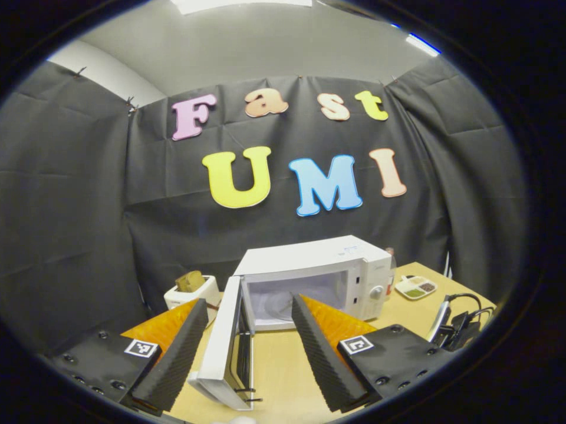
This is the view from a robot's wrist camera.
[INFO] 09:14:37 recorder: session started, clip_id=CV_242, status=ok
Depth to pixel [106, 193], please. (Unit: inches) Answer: About 24.8 inches.
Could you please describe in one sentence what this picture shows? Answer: A fisheye view shows two gripper fingers in front of a white microwave with its door open on a wooden table, with a white toaster beside it and colorful letters spelling "Fast UMI" on a black curtain behind.
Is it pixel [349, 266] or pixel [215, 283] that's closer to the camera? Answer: Pixel [349, 266].
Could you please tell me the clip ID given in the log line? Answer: CV_242
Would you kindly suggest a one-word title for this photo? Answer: Microwave
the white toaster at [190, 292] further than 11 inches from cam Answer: Yes.
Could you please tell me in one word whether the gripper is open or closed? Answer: Open
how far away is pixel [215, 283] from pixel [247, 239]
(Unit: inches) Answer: About 11.6 inches.
